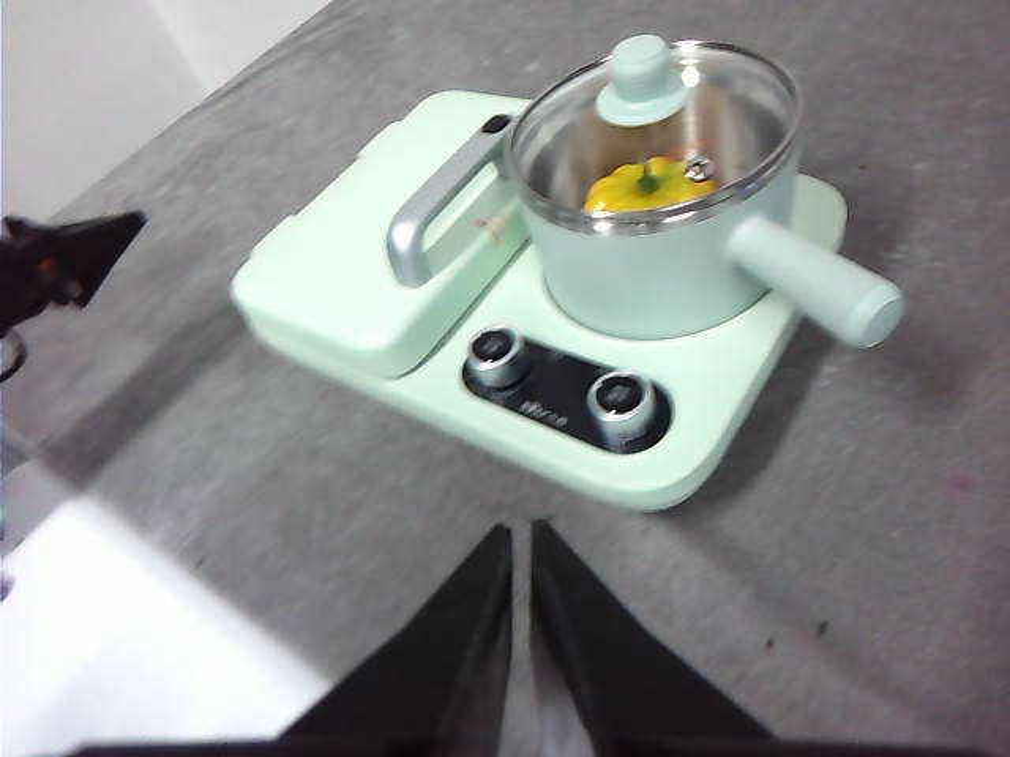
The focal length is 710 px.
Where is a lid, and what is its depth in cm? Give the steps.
Location: (665, 133)
Endpoints: (525, 198), (781, 70)
Size in the image = √((781 − 525)² + (198 − 70)²) = 286 px
Actual size ≈ 15.2 cm
Distance from the camera = focal length × actual size / size in the image = 710 × 15.2 / 286 = 37.7 cm
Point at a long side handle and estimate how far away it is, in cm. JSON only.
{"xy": [404, 240], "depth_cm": 42.3}
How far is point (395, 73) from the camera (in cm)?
82.6
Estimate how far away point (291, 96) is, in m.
0.854
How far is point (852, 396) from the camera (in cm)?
41.8
